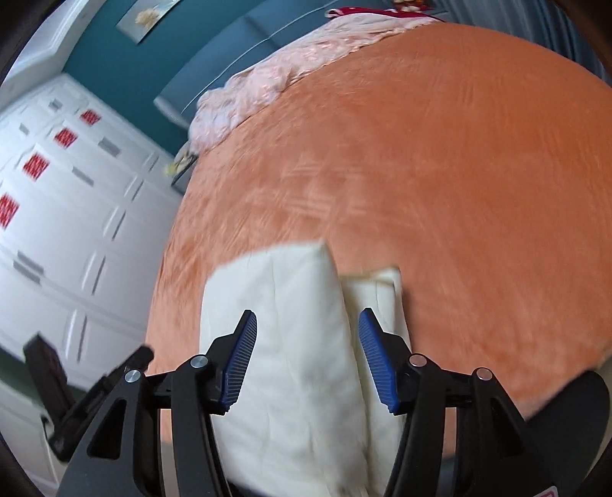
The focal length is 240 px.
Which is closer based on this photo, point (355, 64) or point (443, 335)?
point (443, 335)

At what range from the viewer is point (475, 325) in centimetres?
19.2

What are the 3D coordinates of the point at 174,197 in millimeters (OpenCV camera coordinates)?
(-1142, -527, 1814)

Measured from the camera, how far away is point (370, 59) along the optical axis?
2.246 ft

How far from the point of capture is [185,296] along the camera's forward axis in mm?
585

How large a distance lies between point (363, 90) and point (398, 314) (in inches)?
26.08

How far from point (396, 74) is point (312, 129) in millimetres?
325

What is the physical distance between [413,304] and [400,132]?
1.105ft

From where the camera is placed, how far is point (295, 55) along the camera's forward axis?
969 millimetres

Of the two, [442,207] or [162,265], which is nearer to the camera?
[442,207]

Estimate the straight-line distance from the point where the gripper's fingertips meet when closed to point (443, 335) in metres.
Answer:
0.172

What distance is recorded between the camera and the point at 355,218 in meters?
0.362

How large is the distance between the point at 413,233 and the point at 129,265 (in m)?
1.578

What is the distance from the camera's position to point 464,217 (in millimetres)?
251

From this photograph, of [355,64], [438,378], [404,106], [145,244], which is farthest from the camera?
[145,244]

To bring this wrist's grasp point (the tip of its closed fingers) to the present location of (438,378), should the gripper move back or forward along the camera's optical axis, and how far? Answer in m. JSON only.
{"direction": "back", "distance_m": 0.067}

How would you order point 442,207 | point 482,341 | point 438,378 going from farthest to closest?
point 442,207 → point 482,341 → point 438,378

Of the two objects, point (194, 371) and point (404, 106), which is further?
point (404, 106)

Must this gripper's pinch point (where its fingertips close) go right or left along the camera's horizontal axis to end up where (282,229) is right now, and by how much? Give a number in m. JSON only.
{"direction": "left", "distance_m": 0.045}

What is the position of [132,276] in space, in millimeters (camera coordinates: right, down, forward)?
(-1094, 122, 1210)

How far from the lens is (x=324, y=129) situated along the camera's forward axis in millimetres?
562

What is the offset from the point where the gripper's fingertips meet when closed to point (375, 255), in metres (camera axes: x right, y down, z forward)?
(0.093, -0.039, 0.182)

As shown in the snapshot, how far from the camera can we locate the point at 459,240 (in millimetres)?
243

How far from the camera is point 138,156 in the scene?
1.558 metres

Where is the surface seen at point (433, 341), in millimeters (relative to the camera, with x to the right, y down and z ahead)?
(136, 89, 215)

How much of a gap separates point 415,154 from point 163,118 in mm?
2153

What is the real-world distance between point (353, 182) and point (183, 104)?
5.806 ft
